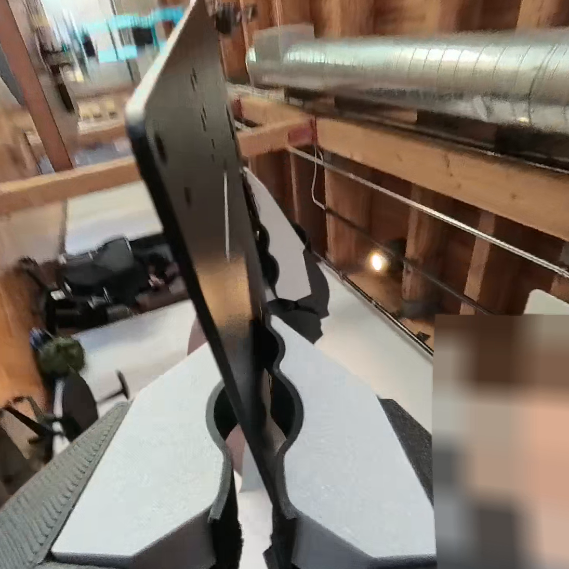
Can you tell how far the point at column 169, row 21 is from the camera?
That's 0.96 meters.
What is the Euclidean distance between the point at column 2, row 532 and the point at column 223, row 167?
That's roughly 0.10 meters.
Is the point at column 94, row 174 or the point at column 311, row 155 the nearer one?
Should be the point at column 94, row 174.
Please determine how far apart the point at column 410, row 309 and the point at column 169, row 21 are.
I'd say 3.18 meters.
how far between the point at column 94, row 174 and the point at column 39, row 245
About 1.88 meters, straight-line.
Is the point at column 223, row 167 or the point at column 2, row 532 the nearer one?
It looks like the point at column 2, row 532 is nearer.
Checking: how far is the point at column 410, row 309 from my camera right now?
Approximately 3.74 meters.
